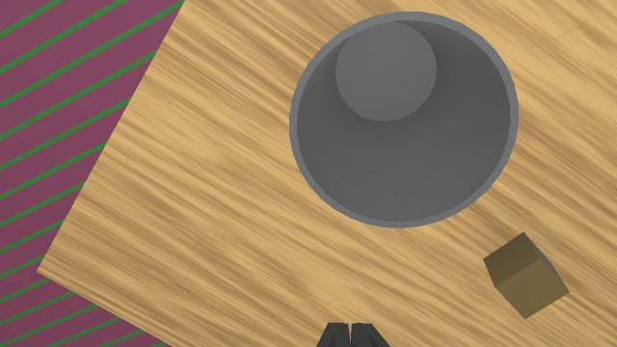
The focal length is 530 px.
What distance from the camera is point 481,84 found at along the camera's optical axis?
217mm

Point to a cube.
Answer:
[524, 276]

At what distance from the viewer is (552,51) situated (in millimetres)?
277

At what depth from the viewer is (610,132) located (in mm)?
292

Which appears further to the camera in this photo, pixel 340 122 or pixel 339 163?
pixel 340 122

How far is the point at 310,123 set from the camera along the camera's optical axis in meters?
0.225

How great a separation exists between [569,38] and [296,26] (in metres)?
0.141

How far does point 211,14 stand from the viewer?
0.922ft

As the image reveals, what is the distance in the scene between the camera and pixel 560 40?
27.4 cm

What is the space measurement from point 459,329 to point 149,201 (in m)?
0.216

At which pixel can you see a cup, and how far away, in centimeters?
(403, 120), 29.0 centimeters

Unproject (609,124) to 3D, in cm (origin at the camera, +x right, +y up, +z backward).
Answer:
(16.4, 2.6, -29.0)

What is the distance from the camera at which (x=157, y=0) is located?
280 mm

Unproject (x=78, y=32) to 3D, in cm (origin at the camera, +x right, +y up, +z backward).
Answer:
(-12.5, 7.7, -29.0)

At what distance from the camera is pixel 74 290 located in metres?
0.360

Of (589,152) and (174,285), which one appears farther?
(174,285)

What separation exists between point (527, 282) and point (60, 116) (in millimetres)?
284

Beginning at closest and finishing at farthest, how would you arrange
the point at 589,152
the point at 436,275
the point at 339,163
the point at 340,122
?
1. the point at 339,163
2. the point at 340,122
3. the point at 589,152
4. the point at 436,275

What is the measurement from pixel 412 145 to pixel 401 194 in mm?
42
